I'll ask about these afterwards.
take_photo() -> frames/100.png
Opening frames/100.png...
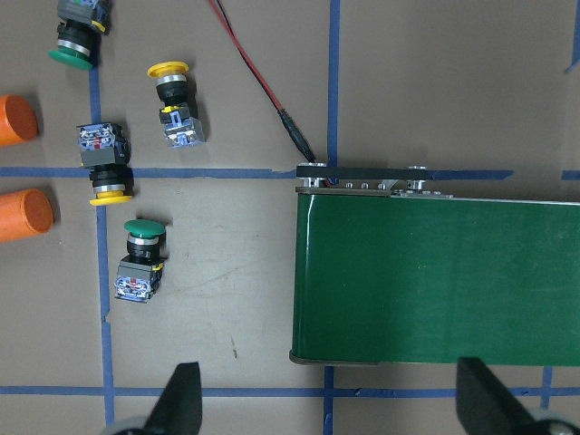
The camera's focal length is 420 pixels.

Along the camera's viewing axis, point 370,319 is 37.5 centimetres out.
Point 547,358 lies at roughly 38.0 centimetres from the camera.
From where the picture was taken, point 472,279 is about 37.3 centimetres away.
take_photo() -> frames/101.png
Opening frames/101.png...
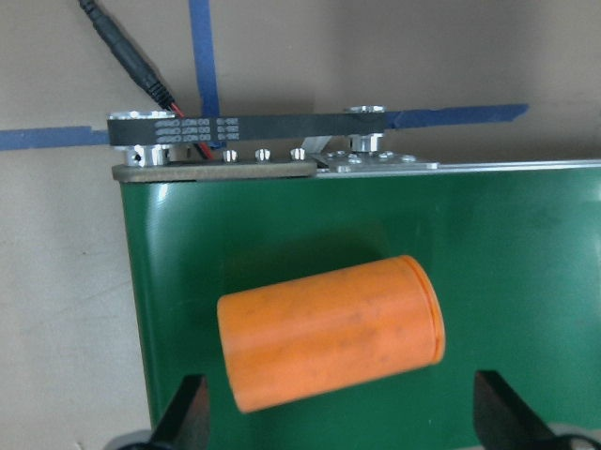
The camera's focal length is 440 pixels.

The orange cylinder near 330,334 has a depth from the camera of 16.0 centimetres.
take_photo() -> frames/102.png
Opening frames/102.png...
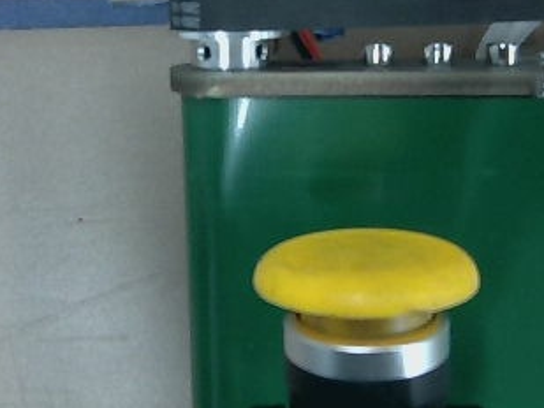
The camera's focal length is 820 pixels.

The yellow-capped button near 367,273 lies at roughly 14.1 centimetres from the camera.
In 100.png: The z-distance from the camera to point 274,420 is 46.5 centimetres.
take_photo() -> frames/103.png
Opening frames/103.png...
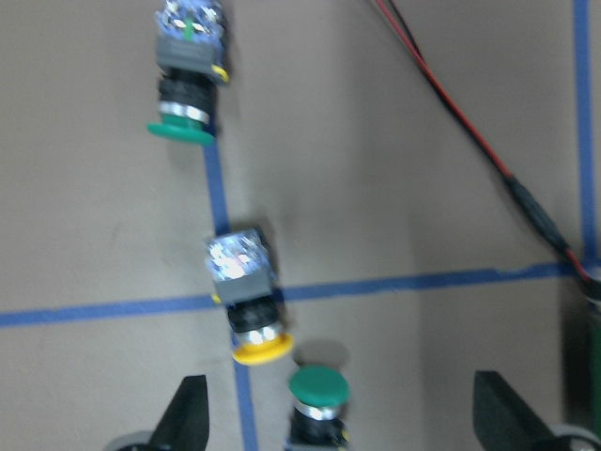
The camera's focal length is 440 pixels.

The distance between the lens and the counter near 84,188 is 28.0 centimetres.
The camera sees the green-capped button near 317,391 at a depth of 26.5 centimetres.
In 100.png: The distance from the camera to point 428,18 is 41.4 centimetres.
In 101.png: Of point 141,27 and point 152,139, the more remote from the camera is point 141,27.
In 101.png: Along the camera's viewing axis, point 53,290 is 24.8 centimetres out.
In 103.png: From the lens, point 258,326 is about 25.9 centimetres away.
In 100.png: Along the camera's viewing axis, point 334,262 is 37.0 centimetres out.
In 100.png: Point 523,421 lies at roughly 10.9 centimetres from the camera.
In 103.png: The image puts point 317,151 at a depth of 27.8 centimetres.
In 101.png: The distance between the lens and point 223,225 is 17.9 centimetres.
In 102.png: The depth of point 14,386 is 27.7 centimetres.
